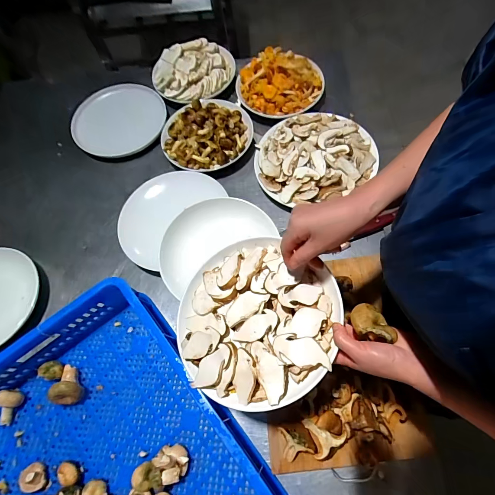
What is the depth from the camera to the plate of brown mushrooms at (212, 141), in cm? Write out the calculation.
Opposite edges: (160, 136), (253, 136)
Actual size across the line of sight ≈ 24.4 cm
Size in pixels = 253 − 160 = 93 px
Focal length ≈ 290 px
Depth = focal length × actual size ÷ size in pixels = 290 × 24.4 ÷ 93 = 76.1 cm
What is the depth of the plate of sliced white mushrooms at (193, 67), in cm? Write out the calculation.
Opposite edges: (152, 71), (236, 71)
Actual size across the line of sight ≈ 24.3 cm
Size in pixels = 236 − 152 = 84 px
Depth = focal length × actual size ÷ size in pixels = 290 × 24.3 ÷ 84 = 83.9 cm
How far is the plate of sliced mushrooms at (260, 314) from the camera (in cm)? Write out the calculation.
Opposite edges: (259, 237), (259, 413)
Actual size across the line of sight ≈ 25.5 cm
Size in pixels = 413 − 237 = 176 px
Depth = focal length × actual size ÷ size in pixels = 290 × 25.5 ÷ 176 = 42.0 cm
